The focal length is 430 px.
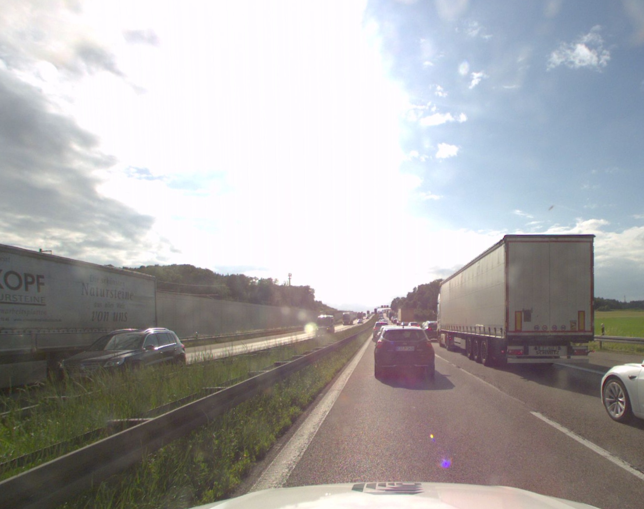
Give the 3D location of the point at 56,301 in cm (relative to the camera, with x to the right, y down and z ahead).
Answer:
(-814, 155, 1457)

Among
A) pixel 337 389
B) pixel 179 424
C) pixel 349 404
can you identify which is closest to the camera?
pixel 179 424

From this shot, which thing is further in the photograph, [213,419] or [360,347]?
[360,347]

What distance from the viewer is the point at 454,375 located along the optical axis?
37.8 ft

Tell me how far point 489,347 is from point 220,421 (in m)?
11.1

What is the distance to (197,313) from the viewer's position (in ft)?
196

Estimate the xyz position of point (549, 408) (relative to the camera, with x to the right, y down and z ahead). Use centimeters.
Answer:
(399, 261, 666)

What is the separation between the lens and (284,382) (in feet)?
27.9

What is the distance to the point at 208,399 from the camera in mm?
4907

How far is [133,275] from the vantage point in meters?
18.8

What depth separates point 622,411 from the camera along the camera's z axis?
5460 millimetres

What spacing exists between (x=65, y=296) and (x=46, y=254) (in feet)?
4.64

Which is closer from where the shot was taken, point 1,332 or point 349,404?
point 349,404

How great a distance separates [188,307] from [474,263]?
47.7 meters

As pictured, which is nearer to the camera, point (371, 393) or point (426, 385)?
point (371, 393)

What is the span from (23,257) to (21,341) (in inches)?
92.5

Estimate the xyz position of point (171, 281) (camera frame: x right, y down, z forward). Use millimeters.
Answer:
(-7081, 1376, 21831)

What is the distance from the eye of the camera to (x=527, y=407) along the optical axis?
6674 mm

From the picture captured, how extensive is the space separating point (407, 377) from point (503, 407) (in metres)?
4.67

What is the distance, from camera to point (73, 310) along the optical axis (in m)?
15.1

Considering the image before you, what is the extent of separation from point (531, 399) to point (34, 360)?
47.3ft

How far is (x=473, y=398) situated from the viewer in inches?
309

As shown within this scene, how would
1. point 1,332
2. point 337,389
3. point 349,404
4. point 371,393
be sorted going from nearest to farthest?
1. point 349,404
2. point 371,393
3. point 337,389
4. point 1,332
